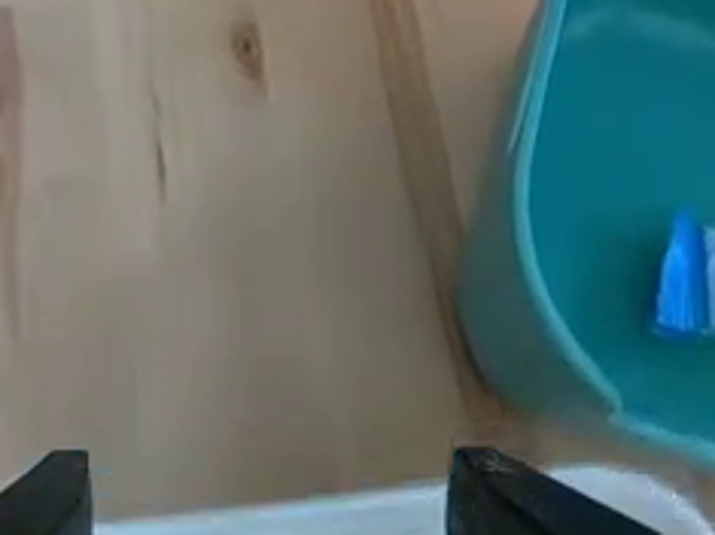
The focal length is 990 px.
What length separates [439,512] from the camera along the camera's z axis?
0.779 feet

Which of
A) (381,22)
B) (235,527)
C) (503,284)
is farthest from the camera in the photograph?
(381,22)

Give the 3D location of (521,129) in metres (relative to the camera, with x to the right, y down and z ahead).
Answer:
(0.029, -0.025, 0.189)

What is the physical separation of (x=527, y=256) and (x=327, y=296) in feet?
0.27

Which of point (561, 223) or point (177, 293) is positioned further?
point (561, 223)

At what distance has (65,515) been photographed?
83 millimetres

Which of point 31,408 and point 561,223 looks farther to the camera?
point 561,223

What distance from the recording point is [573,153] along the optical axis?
0.897 feet

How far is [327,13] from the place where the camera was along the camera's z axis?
0.906ft

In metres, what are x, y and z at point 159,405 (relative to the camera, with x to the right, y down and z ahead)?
(-0.048, 0.034, 0.235)

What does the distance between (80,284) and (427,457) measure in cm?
9.6

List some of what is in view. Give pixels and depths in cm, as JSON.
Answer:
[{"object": "teal bin", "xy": [576, 129], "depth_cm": 27.6}]

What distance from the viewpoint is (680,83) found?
0.29 metres

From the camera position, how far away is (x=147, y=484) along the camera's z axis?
9.03 inches

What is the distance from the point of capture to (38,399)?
23.0 cm

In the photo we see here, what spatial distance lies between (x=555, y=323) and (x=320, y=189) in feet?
0.32

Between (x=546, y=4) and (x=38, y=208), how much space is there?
129 millimetres

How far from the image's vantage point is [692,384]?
0.857 feet
